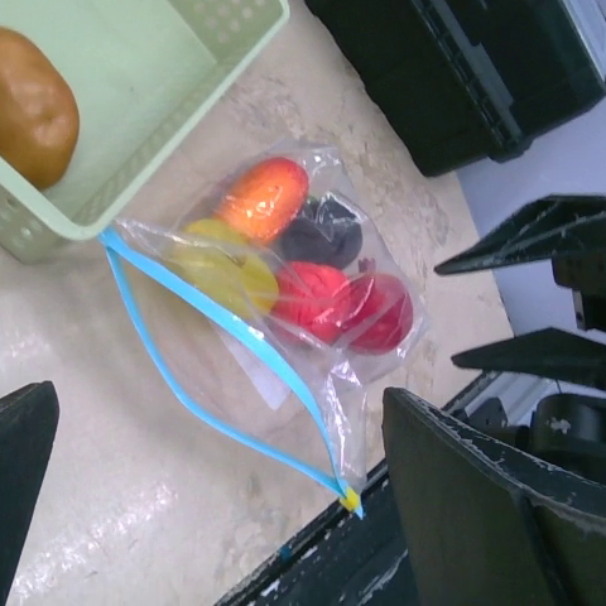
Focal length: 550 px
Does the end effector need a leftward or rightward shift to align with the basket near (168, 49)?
left
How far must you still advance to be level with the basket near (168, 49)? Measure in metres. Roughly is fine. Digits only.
0.37
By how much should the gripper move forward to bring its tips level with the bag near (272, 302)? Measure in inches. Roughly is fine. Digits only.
7
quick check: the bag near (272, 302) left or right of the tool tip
right
